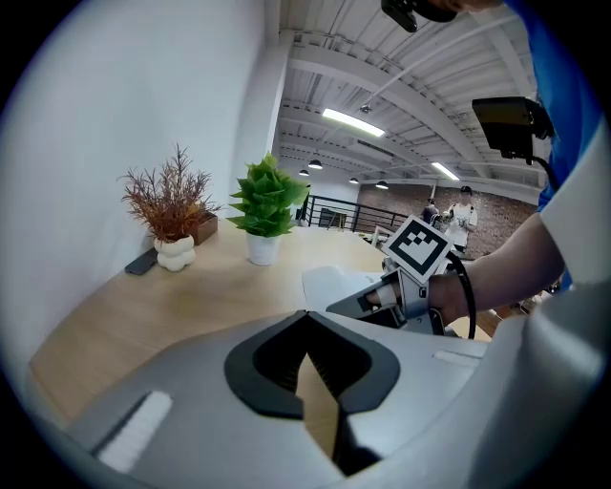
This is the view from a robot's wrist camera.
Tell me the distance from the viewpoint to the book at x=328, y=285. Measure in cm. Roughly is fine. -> ~38 cm
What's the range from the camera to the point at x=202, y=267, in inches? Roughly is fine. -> ~13 in
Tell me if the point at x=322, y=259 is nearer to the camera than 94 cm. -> yes
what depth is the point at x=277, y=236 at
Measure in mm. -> ~393 mm
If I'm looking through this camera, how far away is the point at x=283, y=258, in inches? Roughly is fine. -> ~19 in
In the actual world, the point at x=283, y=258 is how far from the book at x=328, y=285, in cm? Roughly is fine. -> ~19 cm
